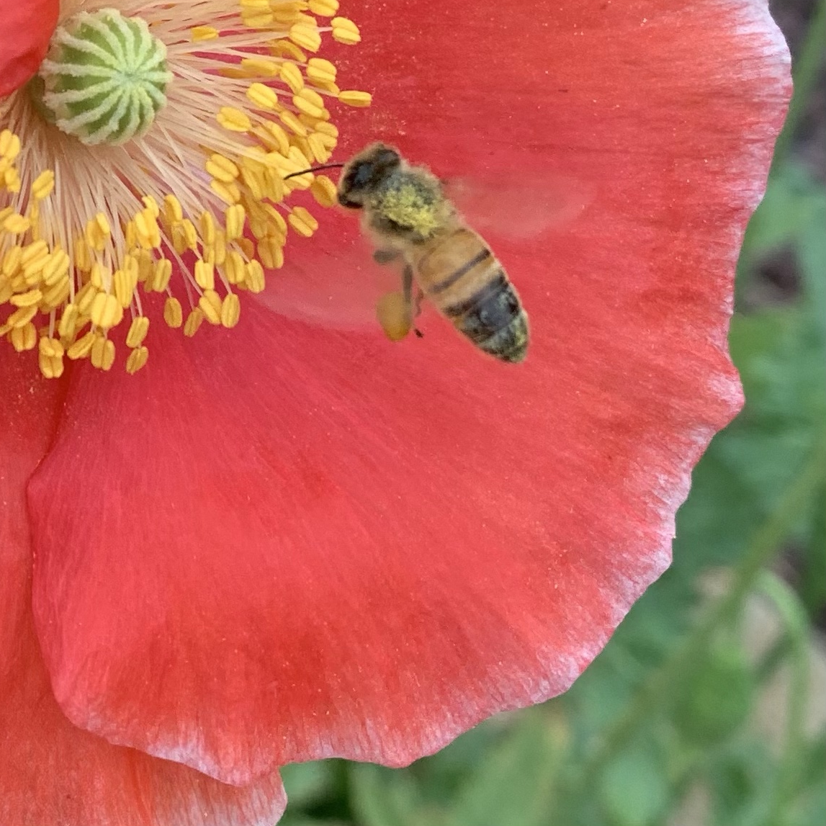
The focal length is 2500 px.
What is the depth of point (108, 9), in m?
0.143
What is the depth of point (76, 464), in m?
0.143
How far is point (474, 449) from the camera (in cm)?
14.5
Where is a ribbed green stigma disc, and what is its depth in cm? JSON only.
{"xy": [104, 77], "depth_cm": 13.9}
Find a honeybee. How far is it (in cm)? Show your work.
Pixel: (433, 255)
Edges: (353, 156), (515, 358)
Apparent size = √((515 - 353)² + (358 - 156)²) = 259 px
Actual size ≈ 1.5 cm
Distance from the camera = focal length × actual size / apparent size = 2500 × 1.5 / 259 = 14.5 cm
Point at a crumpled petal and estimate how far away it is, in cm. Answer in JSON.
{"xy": [431, 449], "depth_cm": 14.5}
